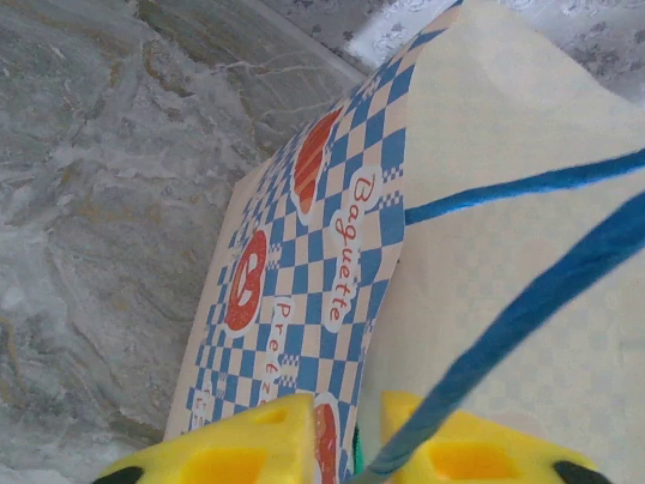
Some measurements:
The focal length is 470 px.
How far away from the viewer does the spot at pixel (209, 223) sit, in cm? The camera is 39.0 centimeters from the spot at pixel (209, 223).
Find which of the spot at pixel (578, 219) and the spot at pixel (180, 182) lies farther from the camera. That would be the spot at pixel (180, 182).
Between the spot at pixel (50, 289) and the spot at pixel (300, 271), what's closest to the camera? The spot at pixel (300, 271) sits closer.
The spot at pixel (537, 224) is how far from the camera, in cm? Around 31.1 centimeters.
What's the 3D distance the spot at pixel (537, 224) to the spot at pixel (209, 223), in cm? Somewhere around 25.1 centimeters.
